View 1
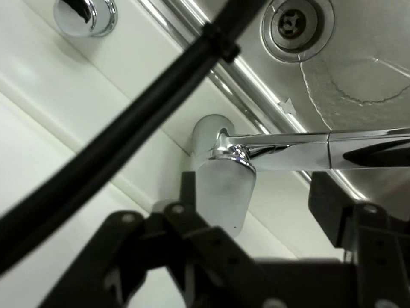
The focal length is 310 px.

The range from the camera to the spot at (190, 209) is 123 mm.
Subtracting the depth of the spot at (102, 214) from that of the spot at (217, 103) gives 151 mm.
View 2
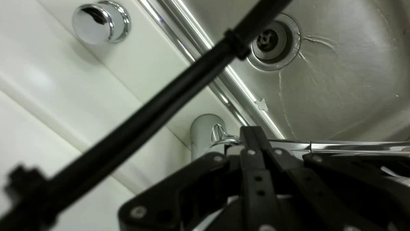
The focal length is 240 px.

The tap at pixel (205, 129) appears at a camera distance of 370 mm.
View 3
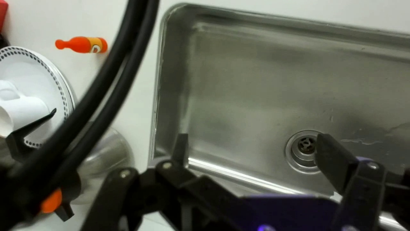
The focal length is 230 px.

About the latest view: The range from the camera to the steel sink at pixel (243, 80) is 583 mm.
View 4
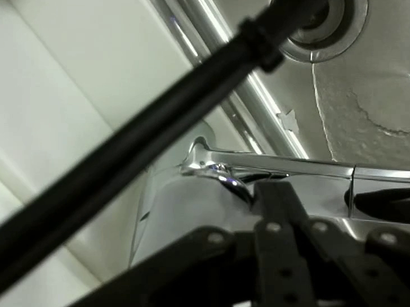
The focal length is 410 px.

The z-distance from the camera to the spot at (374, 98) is 534 mm.
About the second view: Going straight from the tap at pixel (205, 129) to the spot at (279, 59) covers 256 mm.
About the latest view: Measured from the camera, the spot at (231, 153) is 326 mm away.
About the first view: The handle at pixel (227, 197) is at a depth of 240 mm.
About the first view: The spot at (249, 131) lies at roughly 439 mm from the camera.
